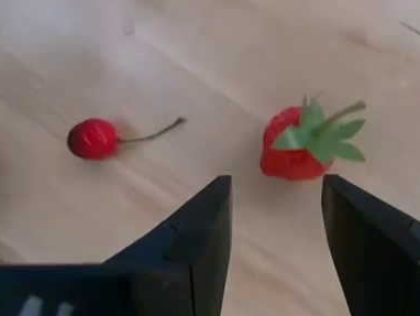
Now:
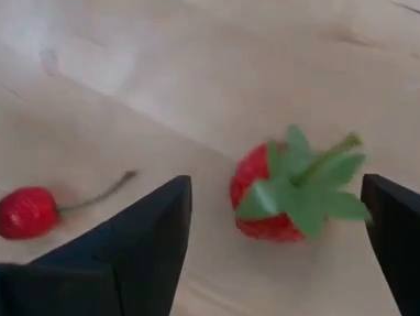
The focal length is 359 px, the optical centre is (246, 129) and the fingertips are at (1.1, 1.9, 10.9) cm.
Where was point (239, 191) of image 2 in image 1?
[273, 133]
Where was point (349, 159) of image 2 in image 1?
[354, 121]
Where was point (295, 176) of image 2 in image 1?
[314, 128]
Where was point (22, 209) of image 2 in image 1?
[93, 136]
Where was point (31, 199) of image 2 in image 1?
[100, 129]
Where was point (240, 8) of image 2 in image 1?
[281, 7]
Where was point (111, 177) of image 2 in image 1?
[163, 120]
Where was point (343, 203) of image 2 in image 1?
[346, 150]
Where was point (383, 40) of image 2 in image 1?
[386, 46]
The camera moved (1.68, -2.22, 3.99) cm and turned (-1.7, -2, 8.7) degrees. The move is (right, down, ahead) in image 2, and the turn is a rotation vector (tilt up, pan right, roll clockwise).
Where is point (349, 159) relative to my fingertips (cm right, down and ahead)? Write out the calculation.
Match in image 1: (354, 121)
Lens distortion: small
Without the rotation = (354, 121) rotated by (1.7, 2, -8.7) degrees = (365, 93)
Parallax in y = 93 - 159 = -66 px
Pixels from centre = 93 - 129 = -36 px
Depth = (focal length × move down - pixels from centre × move ahead) / parallax = (359 × (-2.22) - (-36) × 3.99) / (-66) = (-796.98 - (-143.64)) / (-66) = -653.34 / (-66) = 9.9 cm
Right of the camera = (x - centre x) × depth / focal length = (349 - 246) × 9.9 / 359 = 2.8 cm
Down from the camera = (y - centre y) × depth / focal length = (159 - 129) × 9.9 / 359 = 0.8 cm
Offset = (right, down, depth) - fingertips = (2.8, 0.8, 9.9) - (1.1, 1.9, 10.9) = (1.7, -1.1, -1.0) cm
Would the fingertips close on that exact spot? maybe
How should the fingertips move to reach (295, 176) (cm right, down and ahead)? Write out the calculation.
Match in image 1: (314, 128)
Lens distortion: small
Without the rotation = (314, 128) rotated by (1.7, 2, -8.7) degrees = (325, 106)
Parallax in y = 106 - 176 = -70 px
Pixels from centre = 106 - 129 = -23 px
Depth = (focal length × move down - pixels from centre × move ahead) / parallax = (359 × (-2.22) - (-23) × 3.99) / (-70) = (-796.98 - (-91.77)) / (-70) = -705.21 / (-70) = 10.1 cm
Right of the camera = (x - centre x) × depth / focal length = (295 - 246) × 10.1 / 359 = 1.4 cm
Down from the camera = (y - centre y) × depth / focal length = (176 - 129) × 10.1 / 359 = 1.3 cm
Offset = (right, down, depth) - fingertips = (1.4, 1.3, 10.1) - (1.1, 1.9, 10.9) = (0.3, -0.6, -0.8) cm
Would the fingertips close on that exact spot? yes
